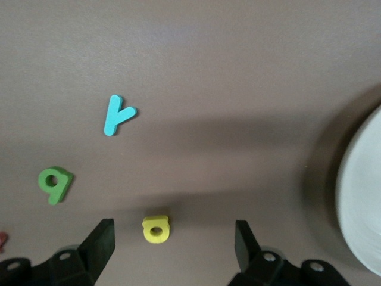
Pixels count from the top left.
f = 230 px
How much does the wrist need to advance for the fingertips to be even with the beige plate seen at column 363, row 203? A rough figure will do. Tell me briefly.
2 in or so.
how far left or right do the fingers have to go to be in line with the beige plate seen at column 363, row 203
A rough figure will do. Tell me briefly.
7 in to the right, roughly.
